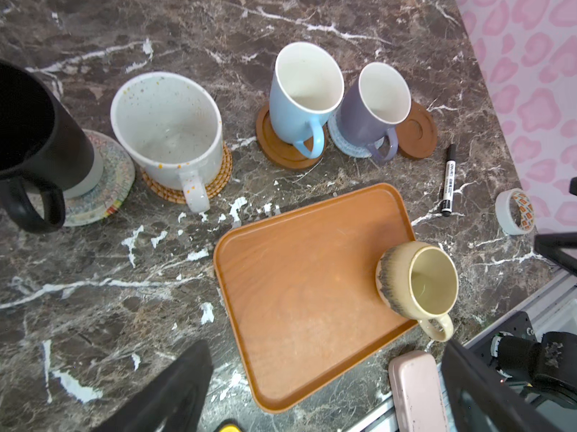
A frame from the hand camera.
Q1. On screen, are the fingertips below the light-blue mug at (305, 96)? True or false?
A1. true

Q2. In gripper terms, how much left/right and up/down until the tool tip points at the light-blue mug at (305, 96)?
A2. left 1.1 inches, then up 2.9 inches

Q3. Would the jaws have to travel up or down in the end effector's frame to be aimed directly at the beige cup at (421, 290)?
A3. down

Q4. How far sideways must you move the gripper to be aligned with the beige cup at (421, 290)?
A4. right 5.6 inches

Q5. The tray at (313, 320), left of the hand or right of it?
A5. left

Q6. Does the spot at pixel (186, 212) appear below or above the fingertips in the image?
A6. above

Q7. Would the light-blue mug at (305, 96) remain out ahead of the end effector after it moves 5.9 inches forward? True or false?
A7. true

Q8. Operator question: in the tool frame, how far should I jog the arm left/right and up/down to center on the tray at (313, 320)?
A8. left 0.7 inches, then down 7.3 inches

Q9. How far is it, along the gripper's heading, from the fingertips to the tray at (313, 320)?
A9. 7.0 inches

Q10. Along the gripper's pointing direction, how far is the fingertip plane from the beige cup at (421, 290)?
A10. 8.3 inches

